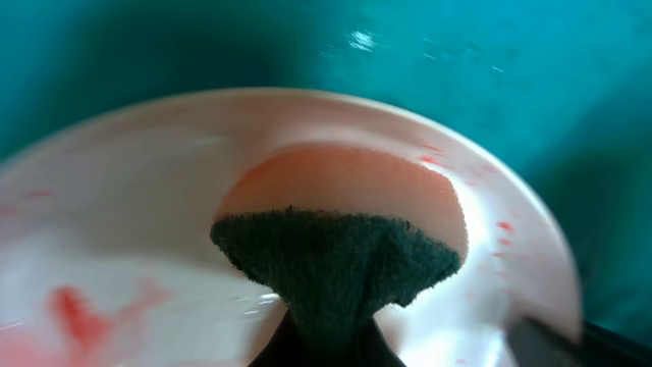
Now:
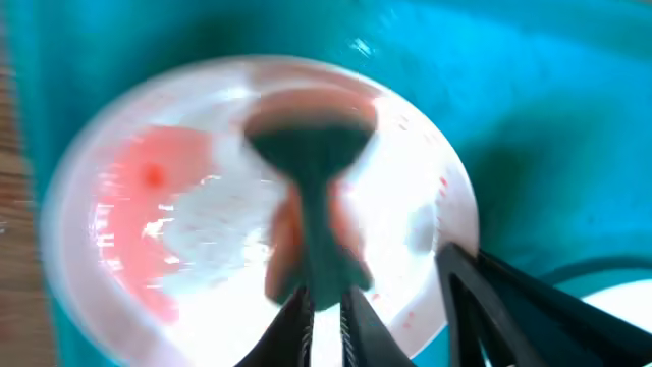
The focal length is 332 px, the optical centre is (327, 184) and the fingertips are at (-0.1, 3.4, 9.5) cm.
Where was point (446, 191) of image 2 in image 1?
[512, 239]
